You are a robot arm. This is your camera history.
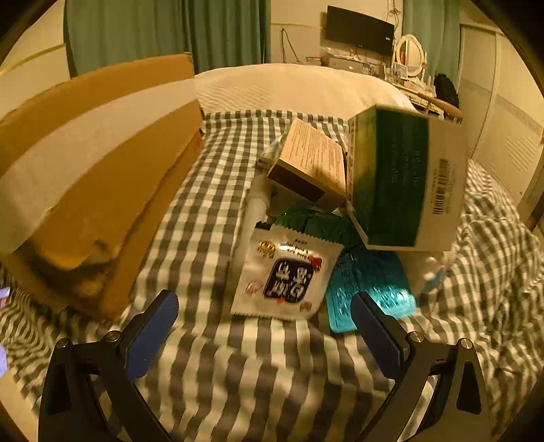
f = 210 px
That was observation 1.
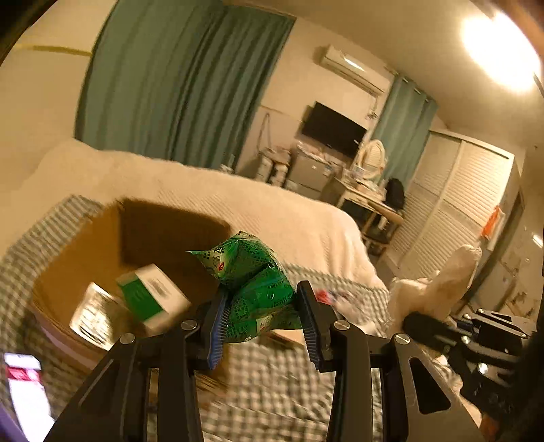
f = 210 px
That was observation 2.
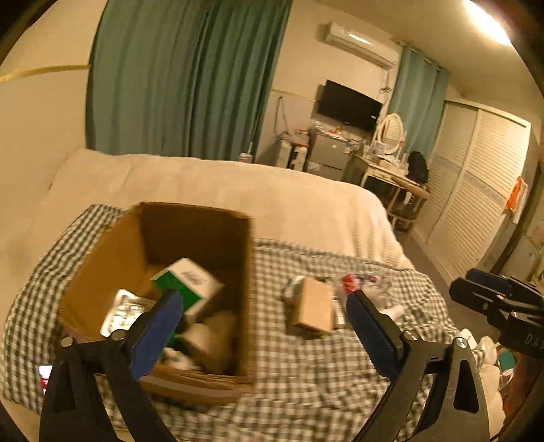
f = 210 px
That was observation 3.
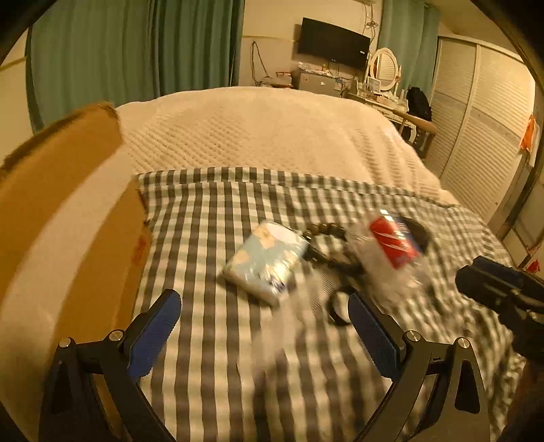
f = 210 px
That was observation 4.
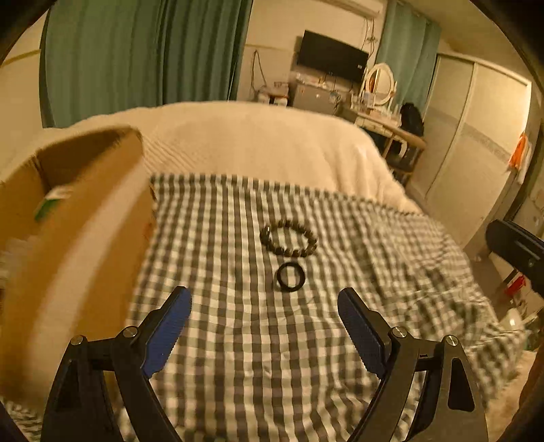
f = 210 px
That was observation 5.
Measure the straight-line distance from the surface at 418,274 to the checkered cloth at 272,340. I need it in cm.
25.9 cm.

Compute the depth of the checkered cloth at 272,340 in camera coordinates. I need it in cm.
18.6 cm.

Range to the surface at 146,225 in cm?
21.7 cm.

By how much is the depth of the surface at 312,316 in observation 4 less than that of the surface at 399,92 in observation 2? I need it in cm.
158.0 cm.

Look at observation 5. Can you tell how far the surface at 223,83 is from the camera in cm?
167.6 cm.

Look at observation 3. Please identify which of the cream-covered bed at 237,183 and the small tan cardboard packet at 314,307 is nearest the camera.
The small tan cardboard packet.

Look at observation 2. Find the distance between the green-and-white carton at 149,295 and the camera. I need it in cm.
23.5 cm.

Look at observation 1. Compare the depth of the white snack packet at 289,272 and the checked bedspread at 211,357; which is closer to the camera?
The checked bedspread.

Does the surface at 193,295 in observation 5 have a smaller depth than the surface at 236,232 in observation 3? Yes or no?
Yes.

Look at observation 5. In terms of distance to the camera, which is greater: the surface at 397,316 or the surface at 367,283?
The surface at 367,283.

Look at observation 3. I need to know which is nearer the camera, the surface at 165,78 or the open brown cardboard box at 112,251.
The open brown cardboard box at 112,251.

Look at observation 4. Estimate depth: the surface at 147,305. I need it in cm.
14.1 cm.

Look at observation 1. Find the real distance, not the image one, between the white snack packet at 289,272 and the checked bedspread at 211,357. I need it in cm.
6.8 cm.

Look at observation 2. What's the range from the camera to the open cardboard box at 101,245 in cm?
24.9 cm.

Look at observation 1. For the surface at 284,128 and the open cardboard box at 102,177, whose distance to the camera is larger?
The surface at 284,128.

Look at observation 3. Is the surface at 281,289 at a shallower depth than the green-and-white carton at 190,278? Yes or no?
No.

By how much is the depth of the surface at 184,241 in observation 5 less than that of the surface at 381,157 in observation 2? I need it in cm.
188.0 cm.

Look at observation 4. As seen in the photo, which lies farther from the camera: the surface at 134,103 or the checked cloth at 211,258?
The surface at 134,103.

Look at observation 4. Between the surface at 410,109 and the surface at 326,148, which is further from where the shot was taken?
The surface at 410,109.

